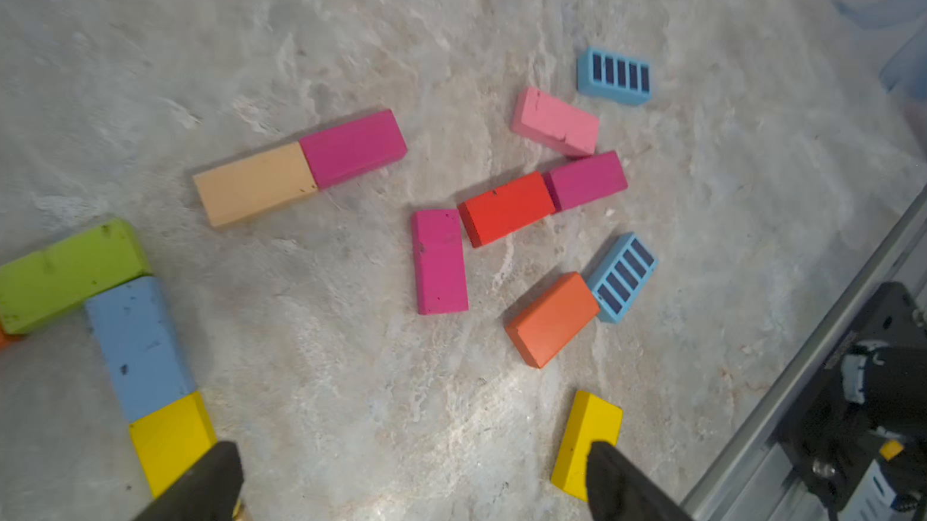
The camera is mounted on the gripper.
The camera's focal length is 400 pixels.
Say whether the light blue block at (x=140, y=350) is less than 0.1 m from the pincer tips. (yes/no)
no

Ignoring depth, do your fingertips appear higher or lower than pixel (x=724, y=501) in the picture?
higher

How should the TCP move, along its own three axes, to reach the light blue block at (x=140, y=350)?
left: 0.136 m / down: 0.050 m / forward: 0.089 m

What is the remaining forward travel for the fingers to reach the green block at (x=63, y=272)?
0.103 m

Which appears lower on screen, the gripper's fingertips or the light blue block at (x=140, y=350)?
the gripper's fingertips

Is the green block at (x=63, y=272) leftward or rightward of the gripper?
left

